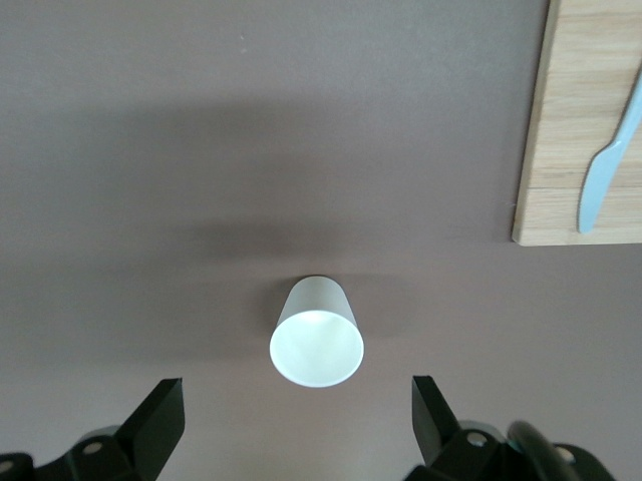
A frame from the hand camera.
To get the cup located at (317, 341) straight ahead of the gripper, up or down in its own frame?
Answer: down
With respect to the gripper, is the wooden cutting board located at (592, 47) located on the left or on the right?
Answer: right
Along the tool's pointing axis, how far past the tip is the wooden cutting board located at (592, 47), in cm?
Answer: 15.0 centimetres
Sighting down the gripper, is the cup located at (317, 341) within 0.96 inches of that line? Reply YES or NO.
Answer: NO
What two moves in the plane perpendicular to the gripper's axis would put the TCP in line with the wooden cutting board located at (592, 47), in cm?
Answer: right by 21.7 centimetres / up by 19.1 centimetres
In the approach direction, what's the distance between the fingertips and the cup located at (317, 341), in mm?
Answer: 190 millimetres
